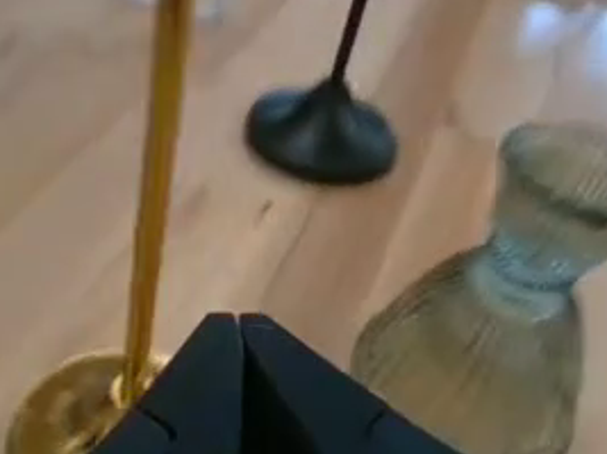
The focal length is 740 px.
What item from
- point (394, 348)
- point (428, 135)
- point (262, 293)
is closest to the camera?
point (394, 348)

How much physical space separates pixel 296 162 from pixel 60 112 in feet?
0.39

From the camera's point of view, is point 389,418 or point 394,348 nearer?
point 389,418

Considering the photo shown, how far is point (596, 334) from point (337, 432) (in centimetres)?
26.5

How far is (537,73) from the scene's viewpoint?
0.46 meters

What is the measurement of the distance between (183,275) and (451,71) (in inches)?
9.09

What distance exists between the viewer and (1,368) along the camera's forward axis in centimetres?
23.9

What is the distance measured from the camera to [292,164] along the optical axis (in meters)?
0.34

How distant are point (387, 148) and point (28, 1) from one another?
0.24 m

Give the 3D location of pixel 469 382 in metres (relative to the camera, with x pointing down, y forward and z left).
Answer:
(0.048, 0.237, -0.049)

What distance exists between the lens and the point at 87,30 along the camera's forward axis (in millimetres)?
410

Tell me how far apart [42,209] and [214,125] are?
102 mm

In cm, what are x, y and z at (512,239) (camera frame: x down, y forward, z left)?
(0.3, 20.9, -5.4)

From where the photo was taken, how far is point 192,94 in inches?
14.95

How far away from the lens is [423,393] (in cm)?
24.5

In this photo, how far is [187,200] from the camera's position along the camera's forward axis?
32.1 cm

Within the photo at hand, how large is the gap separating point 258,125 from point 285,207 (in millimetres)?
47

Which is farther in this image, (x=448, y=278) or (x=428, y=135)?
(x=428, y=135)

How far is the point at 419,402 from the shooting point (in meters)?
0.25

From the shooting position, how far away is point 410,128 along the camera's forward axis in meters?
0.39

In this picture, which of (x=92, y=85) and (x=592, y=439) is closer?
(x=592, y=439)

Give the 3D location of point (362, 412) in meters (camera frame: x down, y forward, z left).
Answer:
(0.019, 0.076, -0.006)

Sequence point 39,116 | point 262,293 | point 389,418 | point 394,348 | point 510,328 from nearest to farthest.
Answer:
point 389,418
point 510,328
point 394,348
point 262,293
point 39,116
